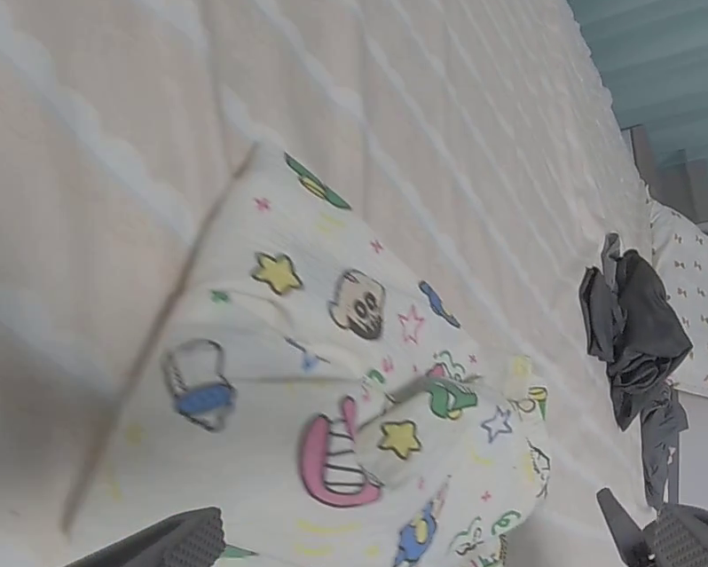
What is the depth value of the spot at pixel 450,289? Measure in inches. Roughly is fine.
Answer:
14 inches.
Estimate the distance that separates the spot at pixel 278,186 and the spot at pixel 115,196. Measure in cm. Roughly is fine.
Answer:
8 centimeters.
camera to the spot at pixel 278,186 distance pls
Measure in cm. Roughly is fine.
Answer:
23 centimeters.
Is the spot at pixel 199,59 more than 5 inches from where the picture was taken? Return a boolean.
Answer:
True
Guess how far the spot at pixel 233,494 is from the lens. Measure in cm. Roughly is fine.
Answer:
16 centimeters.
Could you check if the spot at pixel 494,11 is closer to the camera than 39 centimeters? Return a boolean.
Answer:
False
